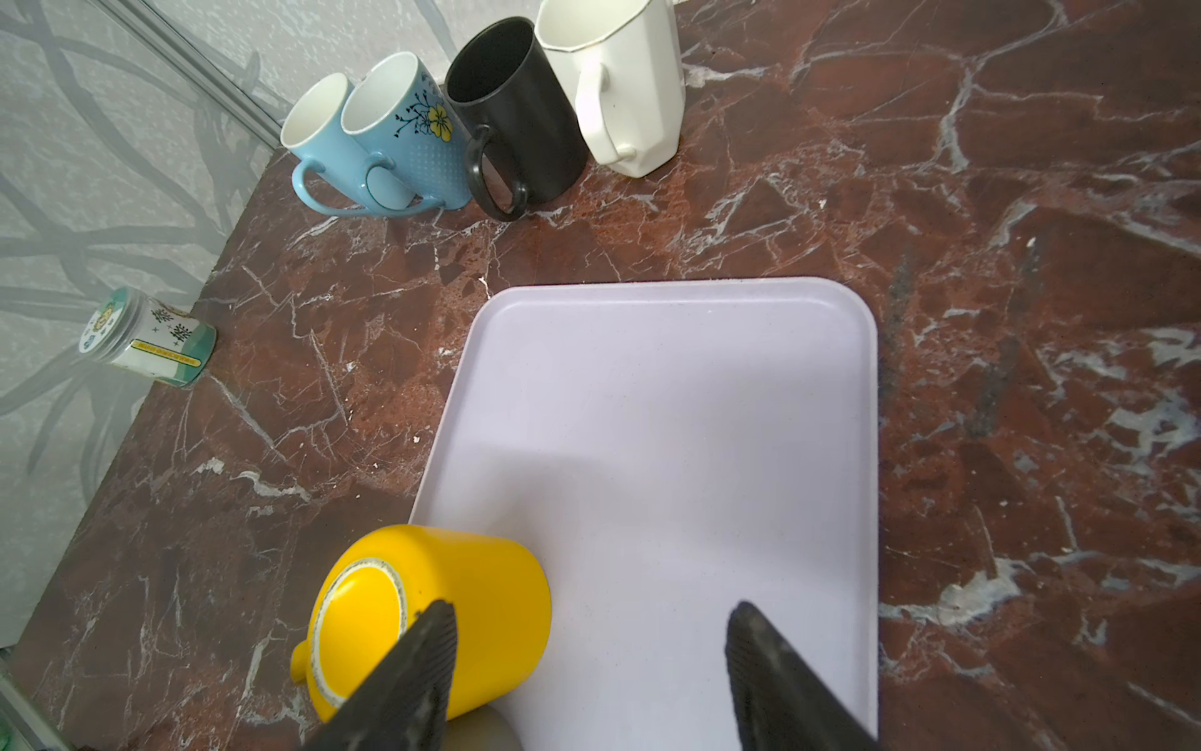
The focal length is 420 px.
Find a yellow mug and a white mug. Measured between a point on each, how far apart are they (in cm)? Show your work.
Yellow mug: pixel (406, 567), depth ≈ 17.9 cm
White mug: pixel (610, 42), depth ≈ 23.9 cm
Gap across the image ≈ 26.8 cm
Depth gap = 23.9 - 17.9 = 6.0 cm
Straight-line distance = √(gap across the image² + depth gap²) = √(26.8² + 6.0²) = 27.5 cm
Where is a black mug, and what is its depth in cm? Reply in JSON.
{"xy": [506, 97], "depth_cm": 29.4}
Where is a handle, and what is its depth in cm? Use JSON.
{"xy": [594, 76], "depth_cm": 24.4}
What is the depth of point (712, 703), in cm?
19.9
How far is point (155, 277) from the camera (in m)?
0.60
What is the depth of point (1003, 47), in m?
0.26
